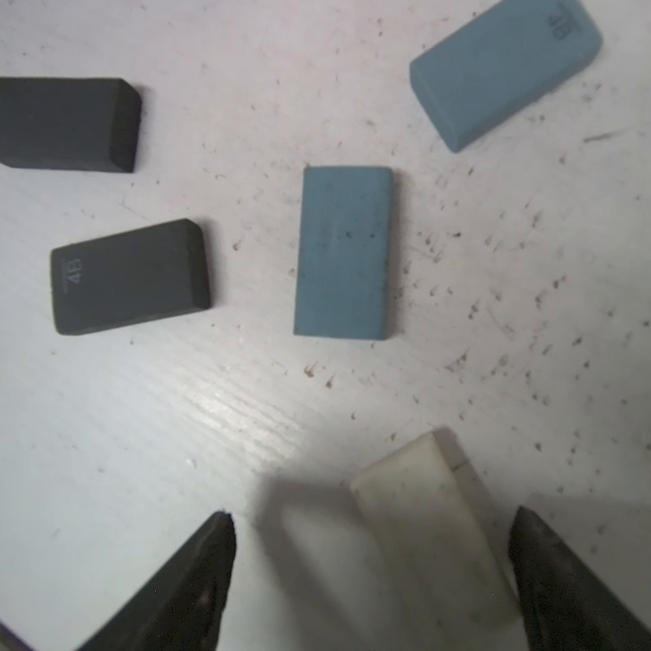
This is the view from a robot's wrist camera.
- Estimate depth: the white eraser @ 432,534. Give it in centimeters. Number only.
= 9.5
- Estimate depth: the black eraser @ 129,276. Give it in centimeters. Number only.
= 10.5
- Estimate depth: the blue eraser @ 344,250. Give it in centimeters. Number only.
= 9.8
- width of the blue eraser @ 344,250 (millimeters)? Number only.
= 25
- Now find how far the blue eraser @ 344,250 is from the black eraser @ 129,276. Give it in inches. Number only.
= 2.5
